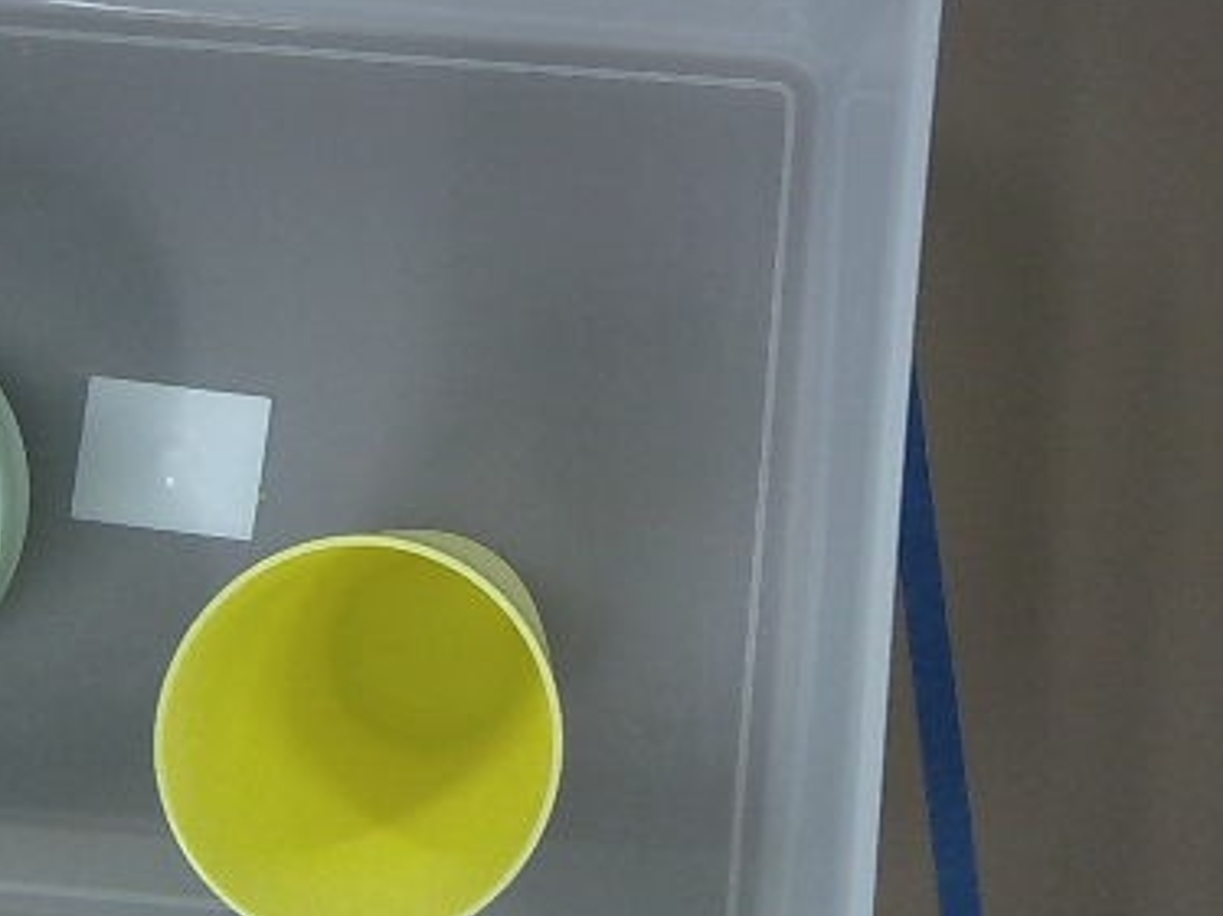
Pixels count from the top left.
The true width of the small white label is 5 cm.
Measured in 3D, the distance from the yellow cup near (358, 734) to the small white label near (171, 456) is 8 cm.
